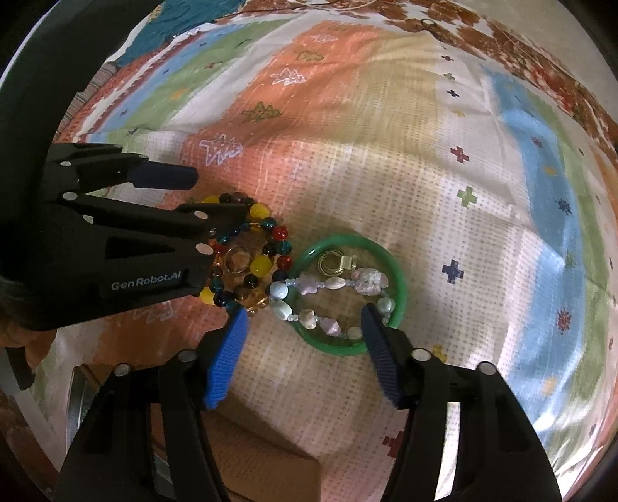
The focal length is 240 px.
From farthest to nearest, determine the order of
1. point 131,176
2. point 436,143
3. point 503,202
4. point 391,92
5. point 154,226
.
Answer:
1. point 391,92
2. point 436,143
3. point 503,202
4. point 131,176
5. point 154,226

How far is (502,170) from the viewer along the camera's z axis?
0.511 ft

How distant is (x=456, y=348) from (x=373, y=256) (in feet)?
0.264

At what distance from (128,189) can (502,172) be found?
1.167 feet

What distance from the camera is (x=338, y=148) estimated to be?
15.7cm

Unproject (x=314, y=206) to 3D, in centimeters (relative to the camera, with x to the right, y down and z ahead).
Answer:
(0.4, -3.1, 16.1)

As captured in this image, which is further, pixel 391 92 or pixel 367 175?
pixel 391 92

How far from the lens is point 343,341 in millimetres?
129

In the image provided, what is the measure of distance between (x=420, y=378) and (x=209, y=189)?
183 mm

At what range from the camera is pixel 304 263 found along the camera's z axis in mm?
146

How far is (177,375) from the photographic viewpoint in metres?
0.063

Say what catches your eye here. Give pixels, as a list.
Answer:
- brown box [270, 463]
- pastel stone bracelet [328, 286]
- gold ring [236, 260]

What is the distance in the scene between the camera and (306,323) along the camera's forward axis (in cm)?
12.8

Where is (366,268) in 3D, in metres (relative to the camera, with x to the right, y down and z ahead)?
(0.036, 0.009, 0.143)

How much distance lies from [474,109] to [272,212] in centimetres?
25.6

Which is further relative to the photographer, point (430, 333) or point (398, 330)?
point (430, 333)

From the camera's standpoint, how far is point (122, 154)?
0.335 feet

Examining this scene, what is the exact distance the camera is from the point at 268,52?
0.244 meters
